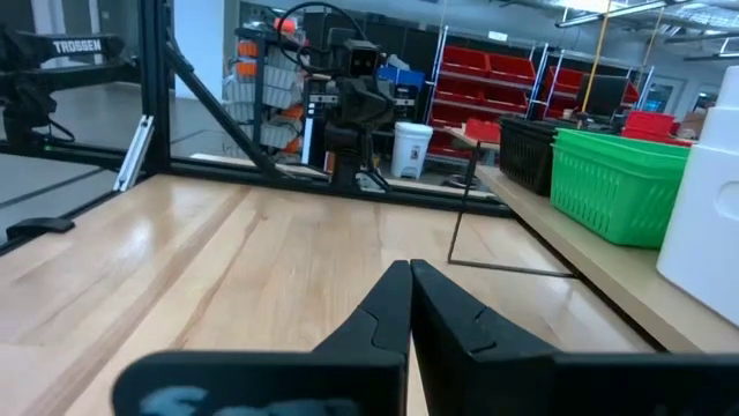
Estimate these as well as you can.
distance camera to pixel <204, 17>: 364.1 centimeters
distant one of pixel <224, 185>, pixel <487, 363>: pixel <224, 185>
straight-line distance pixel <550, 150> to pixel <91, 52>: 85.4 centimeters
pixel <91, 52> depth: 73.1 centimeters
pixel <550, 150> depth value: 36.1 centimeters
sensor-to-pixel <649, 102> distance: 412.9 centimeters
